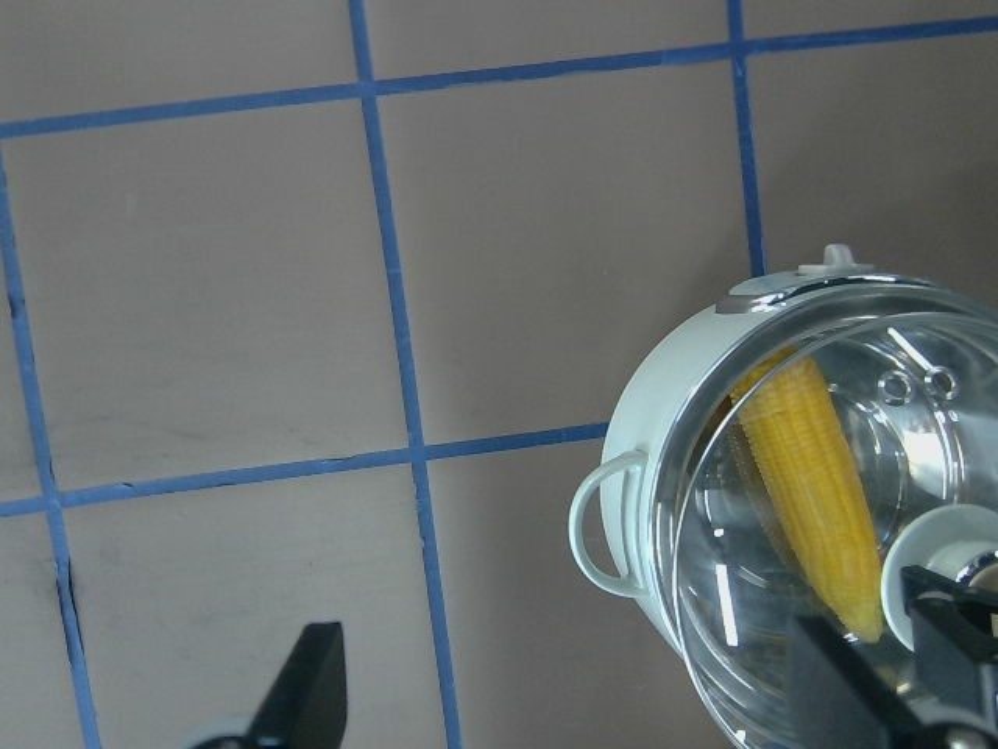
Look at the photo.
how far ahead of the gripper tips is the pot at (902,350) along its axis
266mm
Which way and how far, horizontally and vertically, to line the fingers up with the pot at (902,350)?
right: 221mm / up: 45mm
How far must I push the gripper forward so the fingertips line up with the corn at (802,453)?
233mm
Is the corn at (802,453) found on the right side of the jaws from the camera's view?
yes
